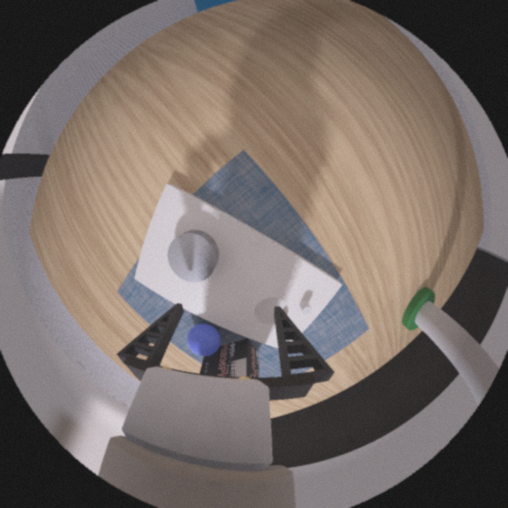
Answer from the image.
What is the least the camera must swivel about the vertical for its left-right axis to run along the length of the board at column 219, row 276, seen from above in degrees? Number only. 31
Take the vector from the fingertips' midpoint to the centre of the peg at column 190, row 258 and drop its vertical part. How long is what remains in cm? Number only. 5
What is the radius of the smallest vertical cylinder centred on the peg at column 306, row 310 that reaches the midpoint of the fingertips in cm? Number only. 8
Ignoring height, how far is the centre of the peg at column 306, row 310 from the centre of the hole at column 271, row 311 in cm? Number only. 4
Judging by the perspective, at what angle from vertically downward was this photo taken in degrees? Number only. 17
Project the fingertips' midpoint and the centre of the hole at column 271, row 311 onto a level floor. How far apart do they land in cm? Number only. 5
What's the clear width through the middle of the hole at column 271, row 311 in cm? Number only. 4
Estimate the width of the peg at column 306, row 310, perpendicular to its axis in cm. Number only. 1
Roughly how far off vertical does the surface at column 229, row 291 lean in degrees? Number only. 90
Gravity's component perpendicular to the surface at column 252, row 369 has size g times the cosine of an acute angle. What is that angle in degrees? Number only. 90
